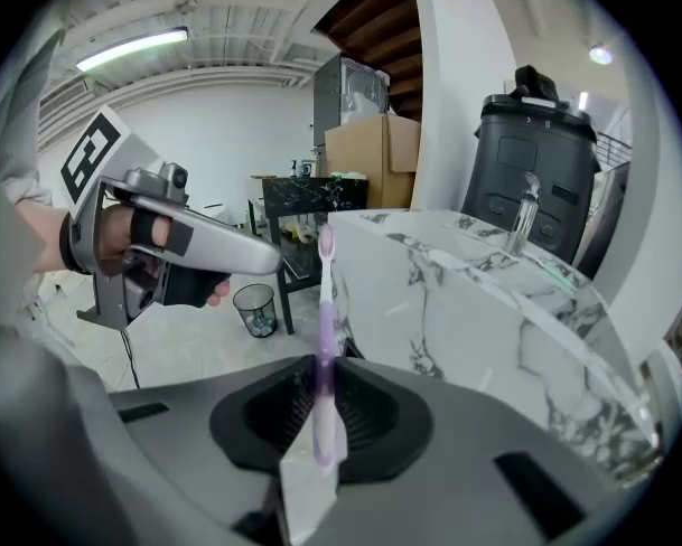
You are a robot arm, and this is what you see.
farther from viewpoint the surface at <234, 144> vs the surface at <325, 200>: surface at <234, 144>
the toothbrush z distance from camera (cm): 12
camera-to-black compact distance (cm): No black compact in view
